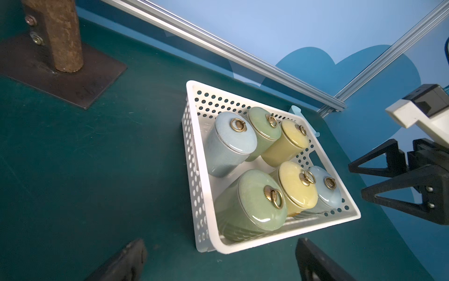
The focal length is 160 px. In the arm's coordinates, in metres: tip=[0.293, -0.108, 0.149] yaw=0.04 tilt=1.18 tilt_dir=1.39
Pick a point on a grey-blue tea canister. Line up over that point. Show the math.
Grey-blue tea canister: at (231, 141)
Going straight down, the gripper lands at: (170, 261)
Error right in the picture ≈ 0.042 m
Error up in the picture ≈ 0.130 m
Picture right, in the arm's axes = (cos(yaw), sin(yaw)) = (cos(0.04), sin(0.04)) = (0.999, 0.040)
Picture up, in the arm's axes = (-sin(yaw), cos(yaw)) = (-0.040, 0.999)
Move = error right * picture right + error up * picture up = 0.042 * (0.999, 0.040) + 0.130 * (-0.040, 0.999) = (0.037, 0.132) m
Goal = tip + move = (0.293, -0.108) + (0.037, 0.132) = (0.330, 0.024) m
Distance to move = sqrt(0.037^2 + 0.132^2) = 0.137 m
Lined up before the move (within 0.02 m)? 0.137 >= 0.02, so no
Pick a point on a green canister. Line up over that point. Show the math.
Green canister: at (250, 207)
Going straight down, the gripper lands at: (170, 261)
Error right in the picture ≈ 0.063 m
Error up in the picture ≈ 0.045 m
Picture right, in the arm's axes = (cos(yaw), sin(yaw)) = (cos(0.04), sin(0.04)) = (0.999, 0.040)
Picture up, in the arm's axes = (-sin(yaw), cos(yaw)) = (-0.040, 0.999)
Move = error right * picture right + error up * picture up = 0.063 * (0.999, 0.040) + 0.045 * (-0.040, 0.999) = (0.061, 0.047) m
Goal = tip + move = (0.293, -0.108) + (0.061, 0.047) = (0.354, -0.061) m
Distance to move = sqrt(0.061^2 + 0.047^2) = 0.077 m
Lined up before the move (within 0.02 m)? 0.077 >= 0.02, so no
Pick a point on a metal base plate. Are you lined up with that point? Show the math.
Metal base plate: at (78, 87)
Going straight down, the gripper lands at: (170, 261)
Error right in the picture ≈ -0.187 m
Error up in the picture ≈ 0.211 m
Picture right, in the arm's axes = (cos(yaw), sin(yaw)) = (cos(0.04), sin(0.04)) = (0.999, 0.040)
Picture up, in the arm's axes = (-sin(yaw), cos(yaw)) = (-0.040, 0.999)
Move = error right * picture right + error up * picture up = -0.187 * (0.999, 0.040) + 0.211 * (-0.040, 0.999) = (-0.195, 0.203) m
Goal = tip + move = (0.293, -0.108) + (-0.195, 0.203) = (0.098, 0.095) m
Distance to move = sqrt((-0.195)^2 + 0.203^2) = 0.281 m
Lined up (within 0.02 m)? 0.281 >= 0.02, so no
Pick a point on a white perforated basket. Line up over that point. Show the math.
White perforated basket: at (209, 101)
Going straight down, the gripper lands at: (170, 261)
Error right in the picture ≈ 0.016 m
Error up in the picture ≈ 0.241 m
Picture right, in the arm's axes = (cos(yaw), sin(yaw)) = (cos(0.04), sin(0.04)) = (0.999, 0.040)
Picture up, in the arm's axes = (-sin(yaw), cos(yaw)) = (-0.040, 0.999)
Move = error right * picture right + error up * picture up = 0.016 * (0.999, 0.040) + 0.241 * (-0.040, 0.999) = (0.006, 0.241) m
Goal = tip + move = (0.293, -0.108) + (0.006, 0.241) = (0.299, 0.133) m
Distance to move = sqrt(0.006^2 + 0.241^2) = 0.241 m
Lined up before the move (within 0.02 m)? 0.241 >= 0.02, so no
